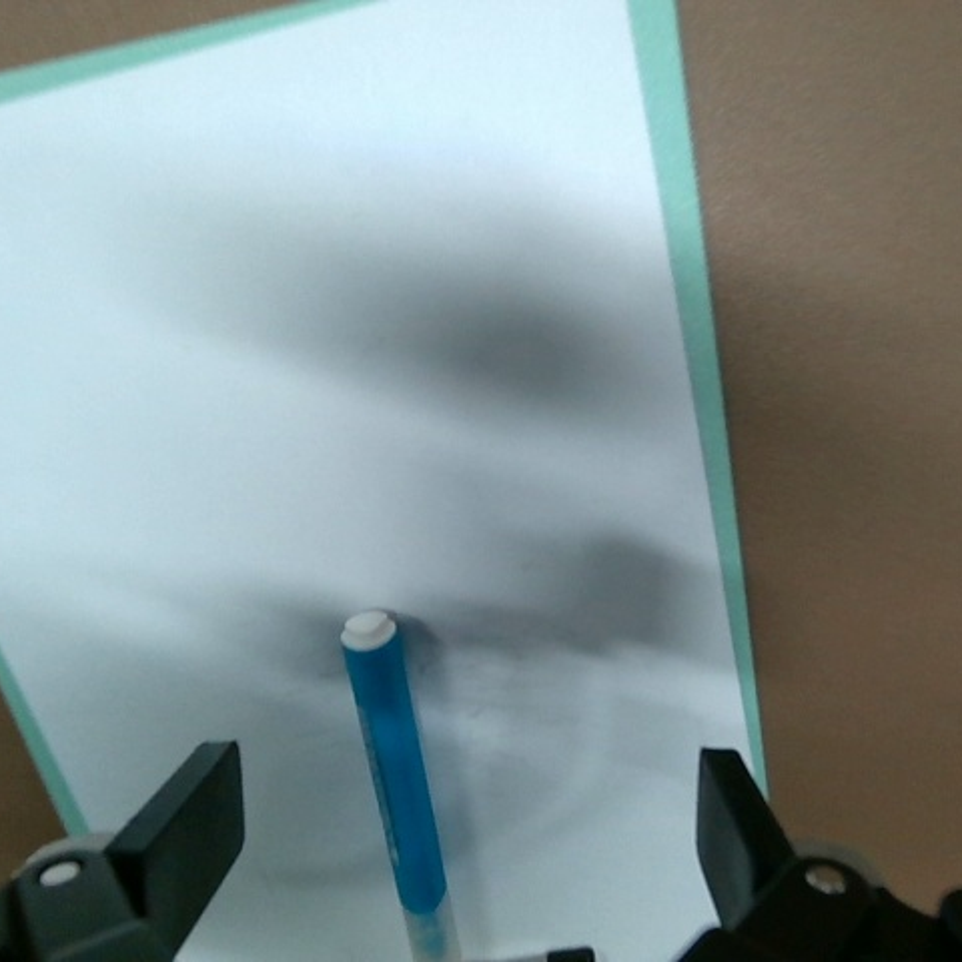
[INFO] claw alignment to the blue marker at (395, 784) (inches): 1.1 left / 1.3 down
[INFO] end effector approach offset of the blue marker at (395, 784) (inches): 2.2
